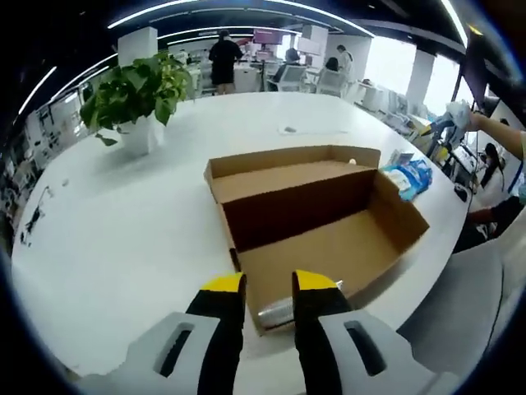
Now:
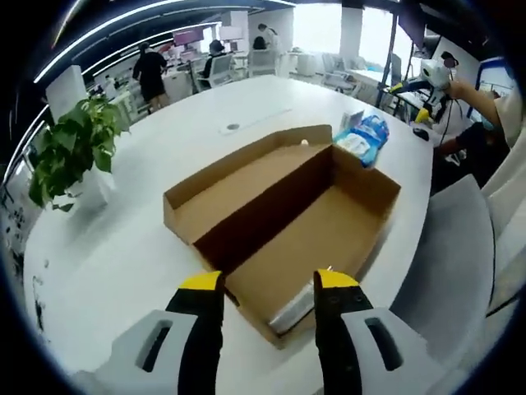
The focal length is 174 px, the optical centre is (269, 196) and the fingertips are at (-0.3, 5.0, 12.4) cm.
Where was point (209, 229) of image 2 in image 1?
[243, 197]
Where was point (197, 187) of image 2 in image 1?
[242, 166]
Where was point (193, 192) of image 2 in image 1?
[237, 170]
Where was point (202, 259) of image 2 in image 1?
[226, 226]
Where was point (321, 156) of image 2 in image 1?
[364, 175]
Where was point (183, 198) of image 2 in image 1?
[225, 172]
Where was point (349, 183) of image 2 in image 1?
[382, 214]
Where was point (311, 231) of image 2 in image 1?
[333, 242]
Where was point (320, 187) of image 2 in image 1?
[356, 207]
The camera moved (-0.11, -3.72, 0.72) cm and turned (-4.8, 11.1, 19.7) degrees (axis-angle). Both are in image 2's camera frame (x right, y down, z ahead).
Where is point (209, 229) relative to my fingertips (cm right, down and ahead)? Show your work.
In image 1: (243, 197)
Lens distortion: small
With the camera's turn undone = (243, 197) rotated by (4.8, -11.1, -19.7) degrees = (207, 197)
Disparity in y = 197 − 229 = -32 px
Pixels from centre = 197 − 196 = 1 px
Depth = (focal length × move down − pixels from centre × move ahead) ÷ disparity = (174 × (-3.72) − 1 × 0.72) ÷ (-32) = (-647.28 − 0.72) ÷ (-32) = -648 ÷ (-32) = 20.2 cm
Right of the camera ≈ -7.3 cm
Down from the camera ≈ 4.1 cm
From the fingertips = (right, down, depth) − fingertips = (-7.3, 4.1, 20.2) − (-0.3, 5.0, 12.4) = (-7.0, -0.9, 7.8) cm
Between the fingers? no
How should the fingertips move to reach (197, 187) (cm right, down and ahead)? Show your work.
In image 1: (242, 166)
Lens distortion: small
With the camera's turn undone = (242, 166) rotated by (4.8, -11.1, -19.7) degrees = (194, 167)
Disparity in y = 167 − 187 = -20 px
Pixels from centre = 167 − 196 = -29 px
Depth = (focal length × move down − pixels from centre × move ahead) ÷ disparity = (174 × (-3.72) − (-29) × 0.72) ÷ (-20) = (-647.28 − (-20.88)) ÷ (-20) = -626.4 ÷ (-20) = 31.3 cm
Right of the camera ≈ -13.7 cm
Down from the camera ≈ -1.7 cm
From the fingertips = (right, down, depth) − fingertips = (-13.7, -1.7, 31.3) − (-0.3, 5.0, 12.4) = (-13.4, -6.7, 18.9) cm
Between the fingers? no
